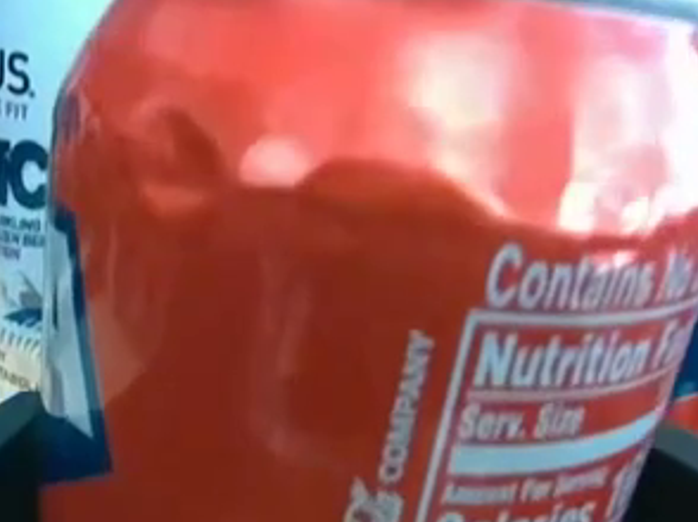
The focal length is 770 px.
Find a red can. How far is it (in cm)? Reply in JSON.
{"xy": [376, 357], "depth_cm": 5.7}
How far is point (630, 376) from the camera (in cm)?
6.3
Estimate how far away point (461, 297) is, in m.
0.055
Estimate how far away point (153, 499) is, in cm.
6.7
